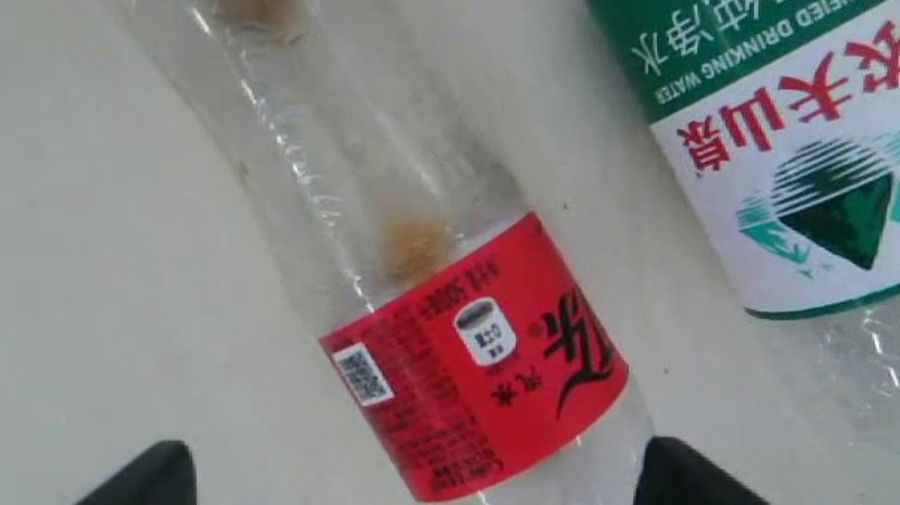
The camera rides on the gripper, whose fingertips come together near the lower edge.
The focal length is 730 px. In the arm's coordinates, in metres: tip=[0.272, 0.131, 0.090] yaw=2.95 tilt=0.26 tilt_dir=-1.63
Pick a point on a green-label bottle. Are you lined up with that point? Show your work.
Green-label bottle: at (751, 164)
Going straight down, the gripper lands at: (421, 423)
Error right in the image ≈ 0.069 m
Error up in the image ≈ 0.057 m
Image right, in the arm's axes = (cos(yaw), sin(yaw)) = (cos(2.95), sin(2.95)) = (-0.982, 0.190)
Image up, in the arm's axes = (-sin(yaw), cos(yaw)) = (-0.190, -0.982)
Move = error right × image right + error up × image up = 0.069 × (-0.982, 0.190) + 0.057 × (-0.190, -0.982) = (-0.079, -0.043) m
Goal = tip + move = (0.272, 0.131) + (-0.079, -0.043) = (0.193, 0.088) m
Distance to move = √((-0.079)² + (-0.043)²) = 0.090 m
Lined up (within 0.02 m)? 0.090 ≥ 0.02, so no
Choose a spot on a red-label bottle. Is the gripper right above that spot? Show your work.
Red-label bottle: at (470, 356)
Going straight down, the gripper lands at: (421, 423)
Error right in the image ≈ 0.010 m
Error up in the image ≈ 0.015 m
Image right, in the arm's axes = (cos(yaw), sin(yaw)) = (cos(2.95), sin(2.95)) = (-0.982, 0.190)
Image up, in the arm's axes = (-sin(yaw), cos(yaw)) = (-0.190, -0.982)
Move = error right × image right + error up × image up = 0.010 × (-0.982, 0.190) + 0.015 × (-0.190, -0.982) = (-0.013, -0.013) m
Goal = tip + move = (0.272, 0.131) + (-0.013, -0.013) = (0.259, 0.118) m
Distance to move = √((-0.013)² + (-0.013)²) = 0.018 m
Lined up (within 0.02 m)? 0.018 < 0.02, so yes
